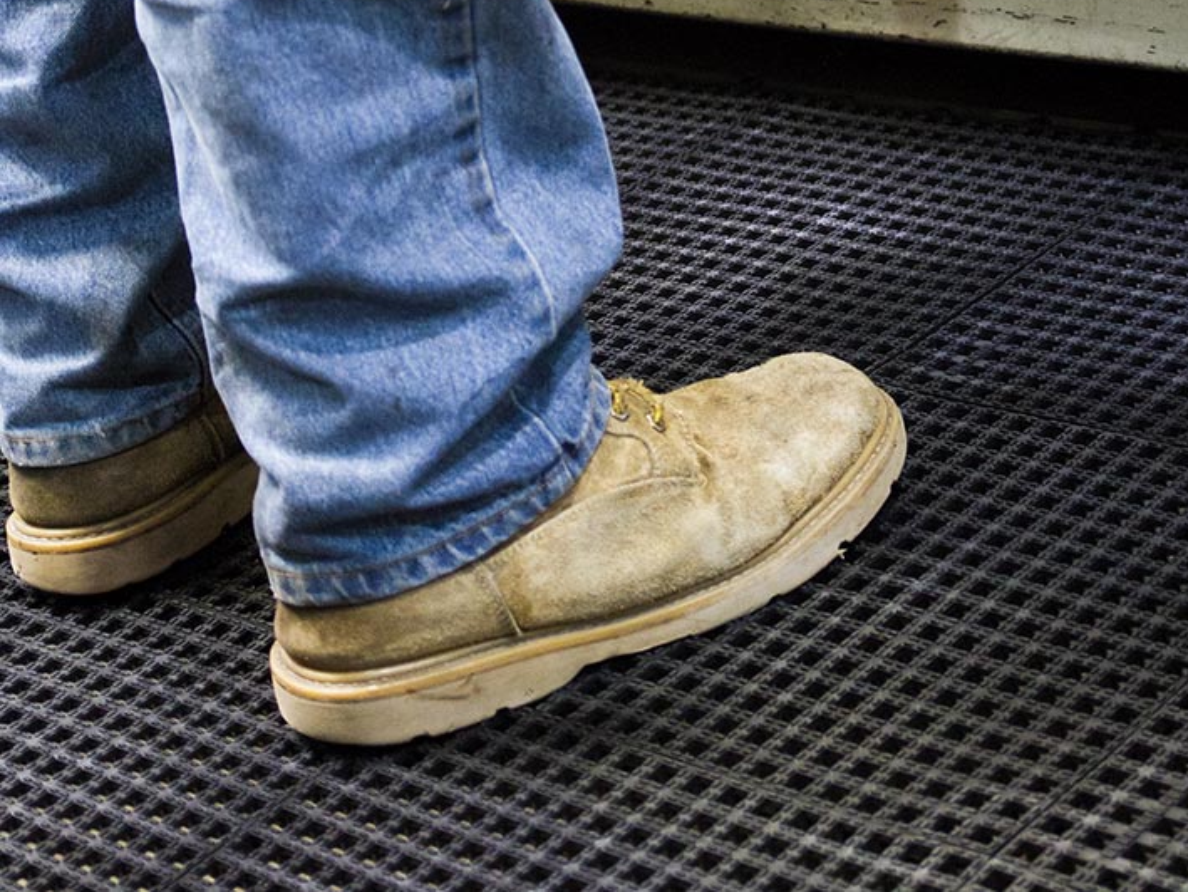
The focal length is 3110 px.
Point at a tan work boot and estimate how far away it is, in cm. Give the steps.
Position in the image: (614, 555)
Edge pixels: (292, 721), (895, 409)
Apparent size = sqrt((895 - 292)^2 + (721 - 409)^2) = 679 px
Actual size ≈ 29.5 cm
Distance from the camera = focal length * actual size / apparent size = 3110 * 29.5 / 679 = 135.1 cm
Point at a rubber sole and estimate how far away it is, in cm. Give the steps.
Position in the image: (578, 646)
Edge pixels: (302, 731), (900, 470)
Apparent size = sqrt((900 - 302)^2 + (731 - 470)^2) = 652 px
Actual size ≈ 28.2 cm
Distance from the camera = focal length * actual size / apparent size = 3110 * 28.2 / 652 = 134.5 cm
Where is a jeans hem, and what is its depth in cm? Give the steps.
Position in the image: (451, 544)
Edge pixels: (290, 604), (605, 430)
Apparent size = sqrt((605 - 290)^2 + (604 - 430)^2) = 360 px
Actual size ≈ 15.1 cm
Distance from the camera = focal length * actual size / apparent size = 3110 * 15.1 / 360 = 130.4 cm
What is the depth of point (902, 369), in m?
1.574
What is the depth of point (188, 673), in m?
1.402
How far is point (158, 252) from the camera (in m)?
1.389
